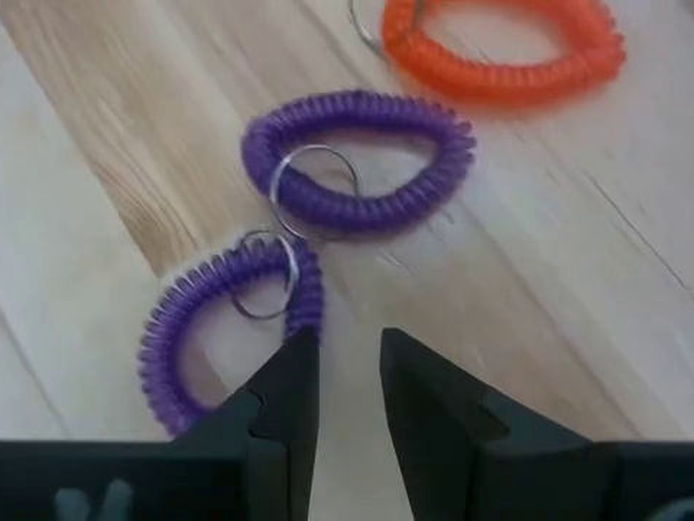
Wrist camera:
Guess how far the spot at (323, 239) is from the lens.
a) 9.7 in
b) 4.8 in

b

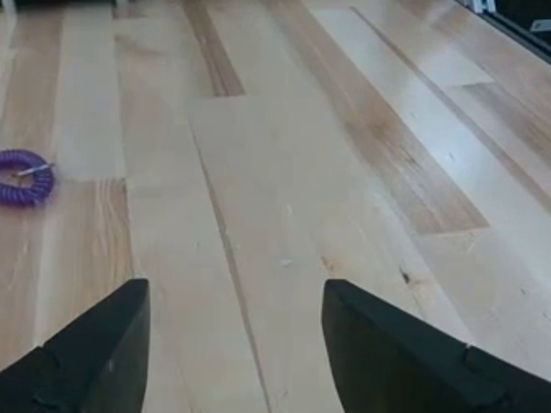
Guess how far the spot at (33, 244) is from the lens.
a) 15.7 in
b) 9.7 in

b

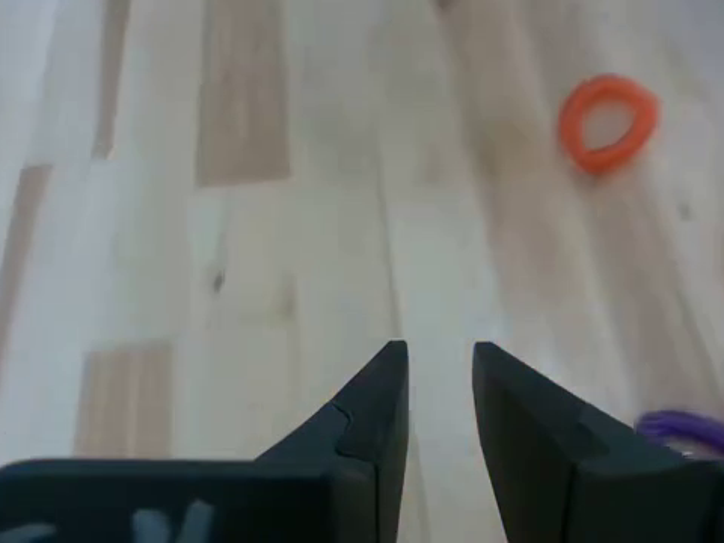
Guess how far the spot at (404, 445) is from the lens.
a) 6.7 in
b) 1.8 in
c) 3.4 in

c

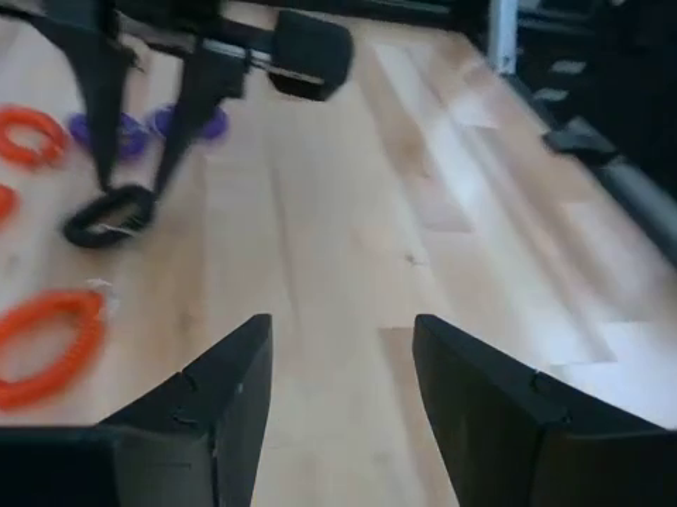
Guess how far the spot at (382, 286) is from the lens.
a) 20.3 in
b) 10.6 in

b

